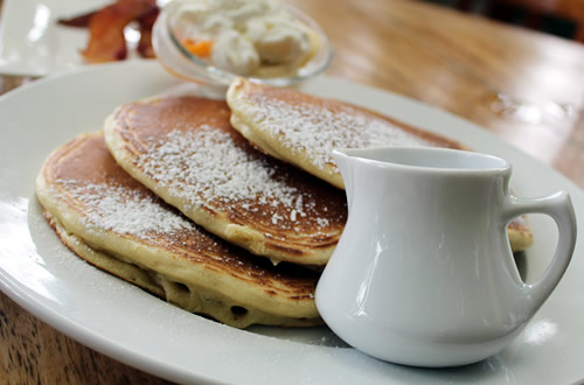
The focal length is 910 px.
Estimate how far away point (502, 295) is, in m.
0.312
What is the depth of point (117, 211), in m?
0.364
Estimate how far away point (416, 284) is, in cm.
30.6
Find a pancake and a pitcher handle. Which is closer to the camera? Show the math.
Pancake: pixel (327, 132), depth ≈ 41.3 cm
Pitcher handle: pixel (563, 244), depth ≈ 31.5 cm
Compare the depths: 31.5 < 41.3
Closer: pitcher handle
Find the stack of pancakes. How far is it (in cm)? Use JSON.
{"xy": [219, 198], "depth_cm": 36.8}
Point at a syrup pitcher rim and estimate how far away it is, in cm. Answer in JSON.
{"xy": [431, 155], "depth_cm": 33.6}
